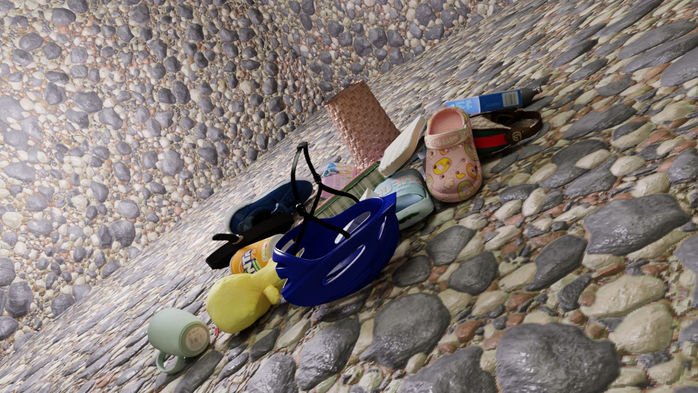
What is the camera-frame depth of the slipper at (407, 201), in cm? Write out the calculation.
Opposite edges: (391, 175), (421, 220)
True size parallel to the image plane: about 9.7 cm
Apparent size = sqrt((421 - 391)^2 + (220 - 175)^2) = 54 px
Focal length: about 500 px
Depth = focal length * true size / apparent size = 500 * 9.7 / 54 = 89.8 cm
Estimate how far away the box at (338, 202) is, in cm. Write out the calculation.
Opposite edges: (306, 210), (379, 162)
True size parallel to the image plane: about 17.6 cm
Apparent size = sqrt((379 - 306)^2 + (210 - 162)^2) = 87 px
Depth = focal length * true size / apparent size = 500 * 17.6 / 87 = 101.1 cm
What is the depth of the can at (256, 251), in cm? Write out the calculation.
Opposite edges: (233, 255), (283, 235)
True size parallel to the image plane: about 11.2 cm
Apparent size = sqrt((283 - 233)^2 + (255 - 235)^2) = 54 px
Depth = focal length * true size / apparent size = 500 * 11.2 / 54 = 103.7 cm
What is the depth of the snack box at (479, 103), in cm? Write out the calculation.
Opposite edges: (446, 106), (521, 93)
True size parallel to the image plane: about 15.0 cm
Apparent size = sqrt((521 - 446)^2 + (106 - 93)^2) = 76 px
Depth = focal length * true size / apparent size = 500 * 15.0 / 76 = 98.7 cm
